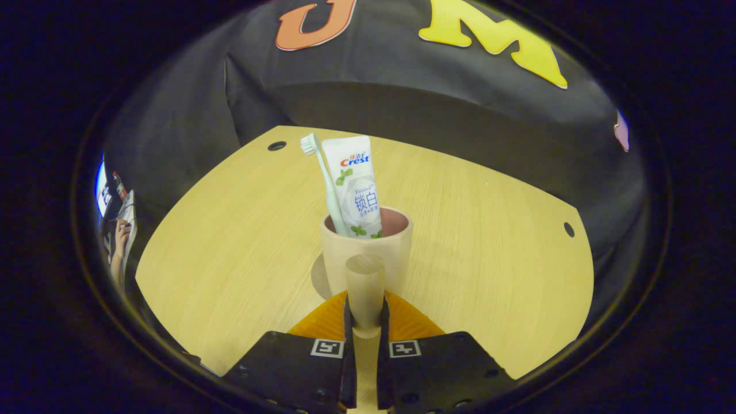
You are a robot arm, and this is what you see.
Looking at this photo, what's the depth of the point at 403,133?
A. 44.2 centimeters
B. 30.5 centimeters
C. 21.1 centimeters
A
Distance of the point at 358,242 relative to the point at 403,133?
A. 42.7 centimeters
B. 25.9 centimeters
A
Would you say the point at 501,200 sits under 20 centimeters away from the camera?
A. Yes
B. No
B
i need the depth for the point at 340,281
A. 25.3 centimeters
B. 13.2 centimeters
B
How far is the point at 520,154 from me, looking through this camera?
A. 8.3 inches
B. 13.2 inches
B
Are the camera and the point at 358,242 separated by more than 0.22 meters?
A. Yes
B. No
B
